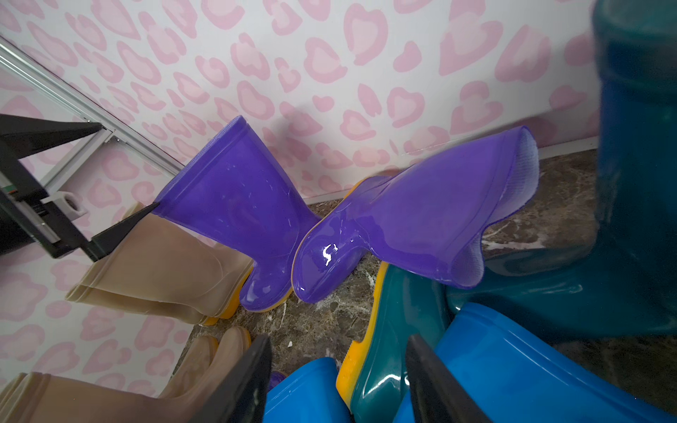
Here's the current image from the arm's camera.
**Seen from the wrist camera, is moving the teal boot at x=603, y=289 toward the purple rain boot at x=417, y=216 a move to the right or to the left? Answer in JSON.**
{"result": "left"}

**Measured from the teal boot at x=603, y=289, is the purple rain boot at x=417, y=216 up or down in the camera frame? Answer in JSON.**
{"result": "up"}

